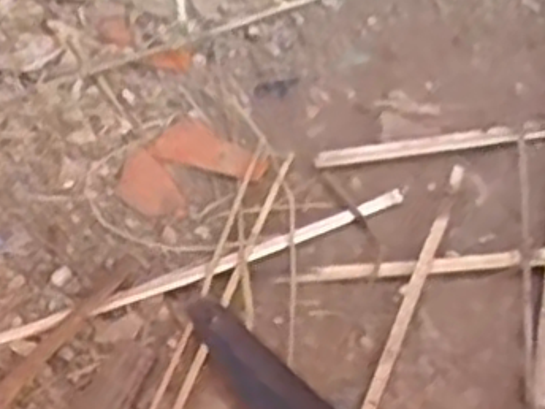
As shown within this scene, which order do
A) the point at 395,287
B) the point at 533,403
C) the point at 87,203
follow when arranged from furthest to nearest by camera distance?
the point at 87,203 > the point at 395,287 > the point at 533,403

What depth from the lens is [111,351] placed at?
1.080 metres

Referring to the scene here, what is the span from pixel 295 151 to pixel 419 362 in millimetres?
349

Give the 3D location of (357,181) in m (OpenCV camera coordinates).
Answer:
(0.101, -0.027, 1.231)

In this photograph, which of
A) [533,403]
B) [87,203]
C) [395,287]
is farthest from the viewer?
[87,203]

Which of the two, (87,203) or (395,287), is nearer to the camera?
(395,287)

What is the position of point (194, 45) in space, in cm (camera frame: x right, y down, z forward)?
(-11.2, -22.5, 148.5)

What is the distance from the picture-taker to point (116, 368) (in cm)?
105.7

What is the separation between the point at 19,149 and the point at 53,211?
10.5 cm

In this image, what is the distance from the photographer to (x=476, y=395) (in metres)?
1.010

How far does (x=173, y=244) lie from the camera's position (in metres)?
1.199

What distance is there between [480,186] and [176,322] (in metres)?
0.388

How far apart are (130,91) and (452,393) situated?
25.12 inches

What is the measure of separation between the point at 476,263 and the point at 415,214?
0.096 meters

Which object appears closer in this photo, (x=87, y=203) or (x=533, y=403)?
(x=533, y=403)

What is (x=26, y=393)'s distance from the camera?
1.038 m

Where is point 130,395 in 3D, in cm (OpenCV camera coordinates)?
(-14.6, 19.6, 103.2)

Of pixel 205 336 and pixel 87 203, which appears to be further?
pixel 87 203

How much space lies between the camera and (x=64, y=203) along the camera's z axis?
1.265 m

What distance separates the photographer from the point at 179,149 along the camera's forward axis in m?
1.323

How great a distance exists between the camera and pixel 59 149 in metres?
1.312

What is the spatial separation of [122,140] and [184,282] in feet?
0.906

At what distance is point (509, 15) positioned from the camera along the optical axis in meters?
1.538
